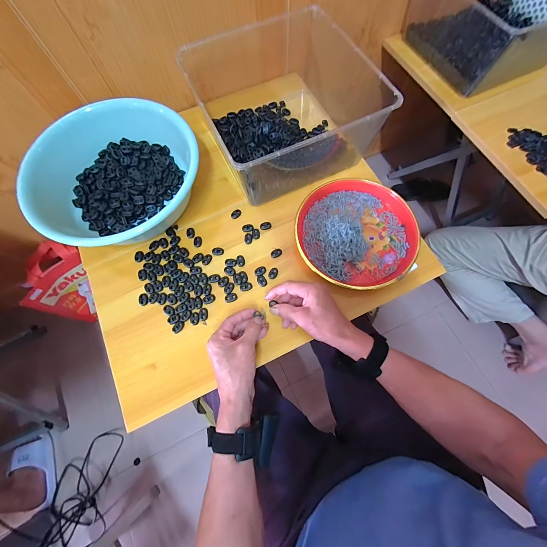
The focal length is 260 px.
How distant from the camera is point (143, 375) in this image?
41.0 cm

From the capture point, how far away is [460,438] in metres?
0.316

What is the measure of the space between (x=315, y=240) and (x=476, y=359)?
74.1 cm

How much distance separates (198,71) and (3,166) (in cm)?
42.9

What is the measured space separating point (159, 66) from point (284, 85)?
0.889ft

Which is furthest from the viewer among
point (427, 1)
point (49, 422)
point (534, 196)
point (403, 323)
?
point (403, 323)

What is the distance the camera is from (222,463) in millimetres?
302

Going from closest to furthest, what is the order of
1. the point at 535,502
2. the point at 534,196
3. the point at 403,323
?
the point at 535,502 → the point at 534,196 → the point at 403,323

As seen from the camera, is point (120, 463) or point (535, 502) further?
point (120, 463)

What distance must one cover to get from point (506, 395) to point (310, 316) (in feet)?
2.711

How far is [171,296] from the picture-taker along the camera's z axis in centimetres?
45.5

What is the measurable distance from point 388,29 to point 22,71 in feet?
2.454

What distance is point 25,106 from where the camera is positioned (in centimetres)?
45.4

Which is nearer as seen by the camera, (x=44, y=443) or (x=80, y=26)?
(x=80, y=26)

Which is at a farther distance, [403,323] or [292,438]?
[403,323]

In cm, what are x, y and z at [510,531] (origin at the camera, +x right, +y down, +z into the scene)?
(20.0, 21.8, 21.8)

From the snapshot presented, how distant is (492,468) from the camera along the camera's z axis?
0.299m

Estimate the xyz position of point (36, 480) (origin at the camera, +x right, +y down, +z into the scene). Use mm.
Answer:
(-648, 566, 707)

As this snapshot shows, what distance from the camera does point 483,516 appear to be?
0.244 meters

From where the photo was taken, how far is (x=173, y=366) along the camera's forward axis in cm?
41.5

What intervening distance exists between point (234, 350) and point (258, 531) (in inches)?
7.71

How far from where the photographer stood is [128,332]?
1.424 ft

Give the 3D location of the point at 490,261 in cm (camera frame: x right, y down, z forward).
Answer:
(58.0, -3.2, 68.9)
